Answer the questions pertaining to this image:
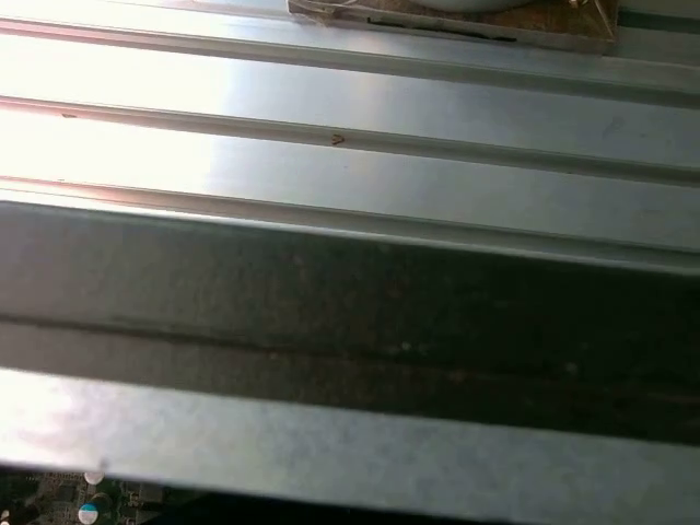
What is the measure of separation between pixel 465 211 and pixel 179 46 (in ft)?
0.535

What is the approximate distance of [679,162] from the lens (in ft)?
0.675

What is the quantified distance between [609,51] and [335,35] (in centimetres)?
13.6

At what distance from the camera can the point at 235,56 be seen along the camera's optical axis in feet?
0.704

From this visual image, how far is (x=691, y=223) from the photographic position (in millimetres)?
202

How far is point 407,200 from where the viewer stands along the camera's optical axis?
206 mm

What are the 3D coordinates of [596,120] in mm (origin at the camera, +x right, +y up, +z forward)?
(121, 71, 208)

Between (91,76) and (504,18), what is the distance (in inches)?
8.03

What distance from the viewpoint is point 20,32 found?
0.215m

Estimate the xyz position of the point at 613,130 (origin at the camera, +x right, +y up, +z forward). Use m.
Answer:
(0.129, 0.066, 0.208)

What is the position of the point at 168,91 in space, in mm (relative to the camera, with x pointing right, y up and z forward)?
(-88, 87, 212)

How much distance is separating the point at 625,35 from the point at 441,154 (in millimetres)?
110

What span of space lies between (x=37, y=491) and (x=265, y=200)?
0.153m

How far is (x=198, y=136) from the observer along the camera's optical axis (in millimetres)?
211

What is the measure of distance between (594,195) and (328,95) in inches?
5.35

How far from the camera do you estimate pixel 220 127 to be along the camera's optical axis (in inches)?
8.37

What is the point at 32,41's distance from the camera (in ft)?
0.704

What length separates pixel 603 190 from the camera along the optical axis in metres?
0.205
